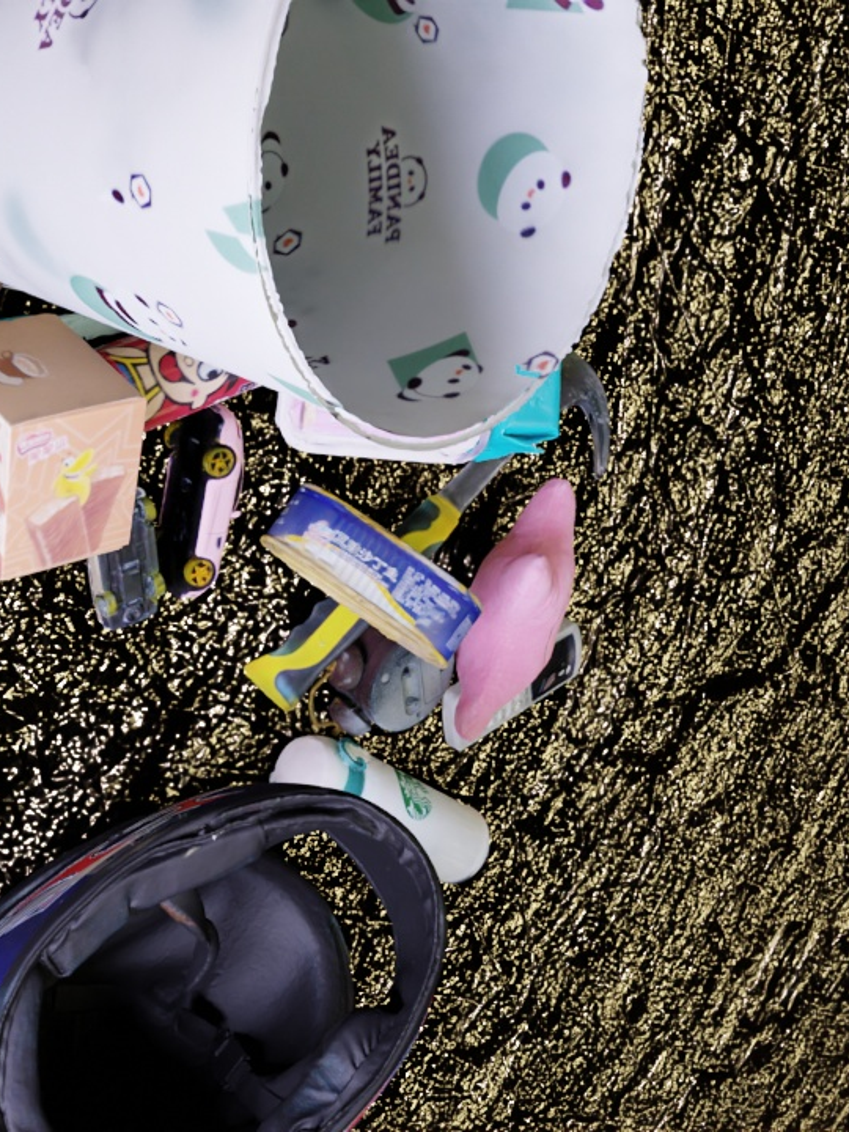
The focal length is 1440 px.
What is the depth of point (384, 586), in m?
0.92
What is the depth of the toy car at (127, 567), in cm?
85.8
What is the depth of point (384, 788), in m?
1.07
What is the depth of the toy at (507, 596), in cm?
108.5
